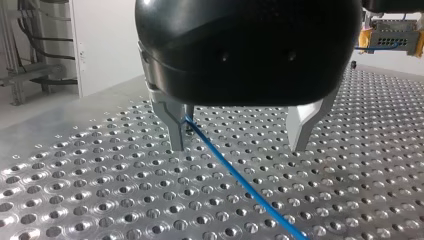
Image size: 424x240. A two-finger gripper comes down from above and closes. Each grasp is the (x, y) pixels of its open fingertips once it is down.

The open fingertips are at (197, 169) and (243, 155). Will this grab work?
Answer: Yes

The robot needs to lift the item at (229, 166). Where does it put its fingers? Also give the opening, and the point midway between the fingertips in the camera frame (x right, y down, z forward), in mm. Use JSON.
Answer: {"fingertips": [[210, 170], [240, 163]], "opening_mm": 28, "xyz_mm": [8, 30, 248]}

